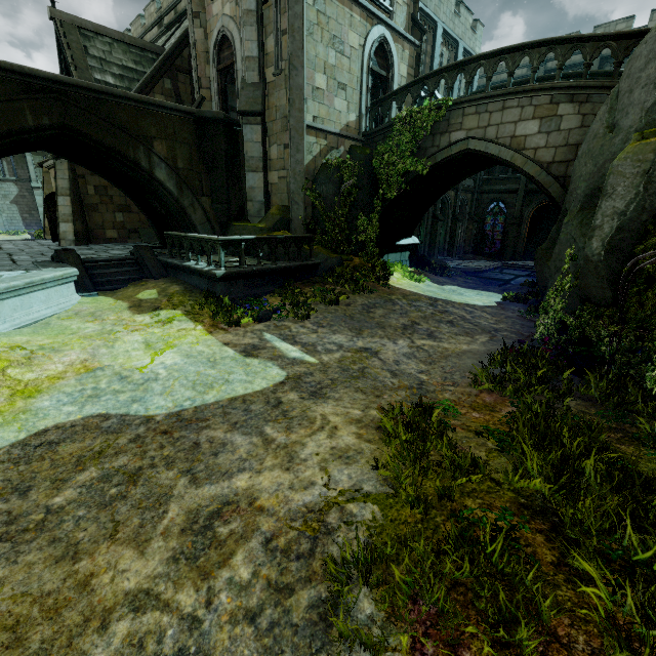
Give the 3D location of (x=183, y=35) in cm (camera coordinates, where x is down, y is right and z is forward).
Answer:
(-1535, -755, 1720)

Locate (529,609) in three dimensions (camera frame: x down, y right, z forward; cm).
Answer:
(184, 132, 215)

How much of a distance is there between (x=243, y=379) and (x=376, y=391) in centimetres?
244

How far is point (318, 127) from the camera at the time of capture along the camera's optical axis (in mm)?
12336

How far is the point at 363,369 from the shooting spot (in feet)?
22.2

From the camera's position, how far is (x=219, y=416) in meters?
4.95

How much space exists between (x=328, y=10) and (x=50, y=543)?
16.0 metres

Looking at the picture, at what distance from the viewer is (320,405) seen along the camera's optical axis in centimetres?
528

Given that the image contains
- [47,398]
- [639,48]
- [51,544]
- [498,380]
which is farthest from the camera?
[639,48]

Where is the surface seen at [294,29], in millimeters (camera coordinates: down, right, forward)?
(-9892, -1103, 10859)

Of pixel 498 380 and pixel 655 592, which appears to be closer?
pixel 655 592

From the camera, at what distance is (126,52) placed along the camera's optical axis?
1714cm

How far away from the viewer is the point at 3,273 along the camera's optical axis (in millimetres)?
8500

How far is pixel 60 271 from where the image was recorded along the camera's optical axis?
8.78 meters

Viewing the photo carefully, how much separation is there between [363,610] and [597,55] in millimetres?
13602

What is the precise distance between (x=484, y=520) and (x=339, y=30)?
51.8 ft

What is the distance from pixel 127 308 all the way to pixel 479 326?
32.4 feet

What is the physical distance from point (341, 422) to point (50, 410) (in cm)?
423

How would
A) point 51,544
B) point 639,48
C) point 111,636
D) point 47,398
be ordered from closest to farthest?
1. point 111,636
2. point 51,544
3. point 47,398
4. point 639,48

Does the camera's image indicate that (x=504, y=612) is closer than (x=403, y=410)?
Yes

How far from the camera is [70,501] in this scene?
3451mm

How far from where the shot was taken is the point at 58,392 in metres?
5.20

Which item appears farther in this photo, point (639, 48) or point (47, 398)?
point (639, 48)
